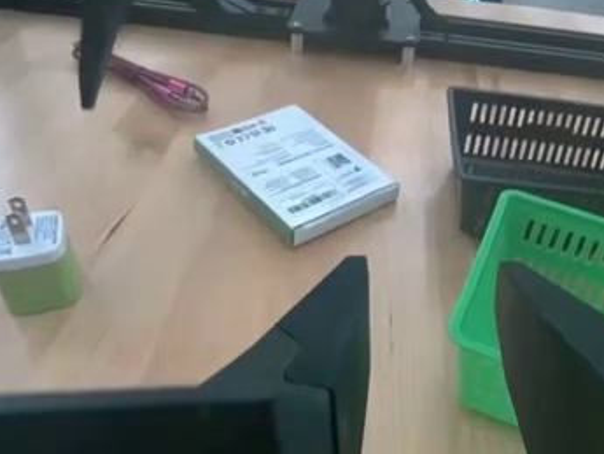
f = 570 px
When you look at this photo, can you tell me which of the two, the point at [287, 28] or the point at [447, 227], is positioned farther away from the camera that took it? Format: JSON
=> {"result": "point at [287, 28]"}
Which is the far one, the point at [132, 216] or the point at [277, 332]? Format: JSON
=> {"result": "point at [132, 216]"}
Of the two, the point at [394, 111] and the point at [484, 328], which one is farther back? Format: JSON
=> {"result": "point at [394, 111]"}
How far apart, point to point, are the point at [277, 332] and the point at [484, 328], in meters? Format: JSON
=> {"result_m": 0.213}
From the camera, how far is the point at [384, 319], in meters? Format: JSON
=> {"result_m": 0.300}
